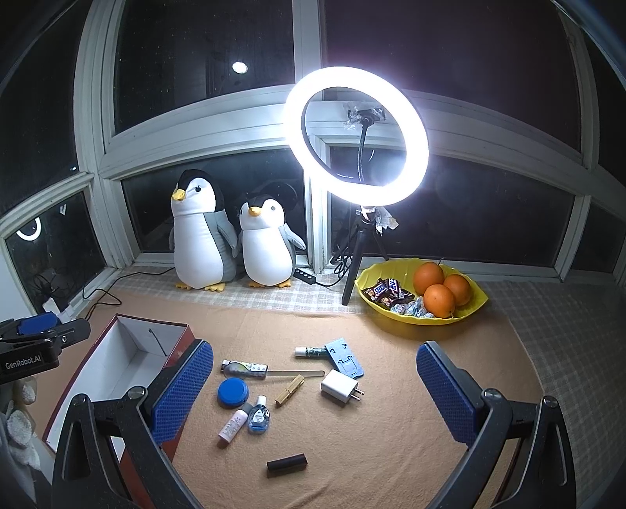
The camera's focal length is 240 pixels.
depth at the surface at [168, 186]: 60 cm
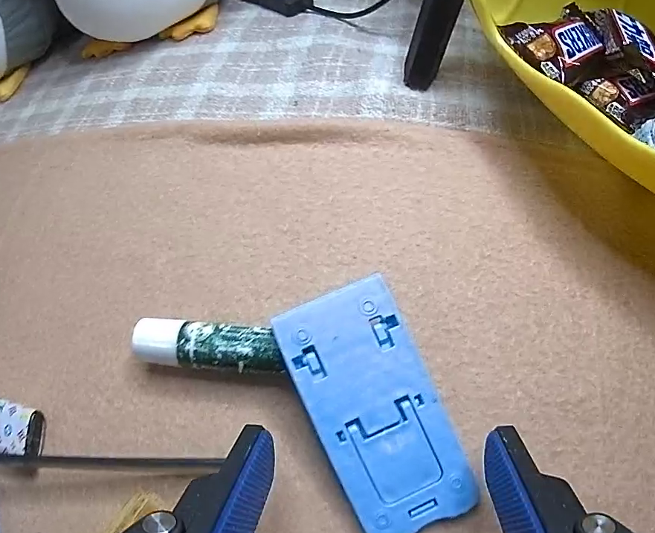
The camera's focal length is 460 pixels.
depth at the surface at [84, 8]: 23 cm
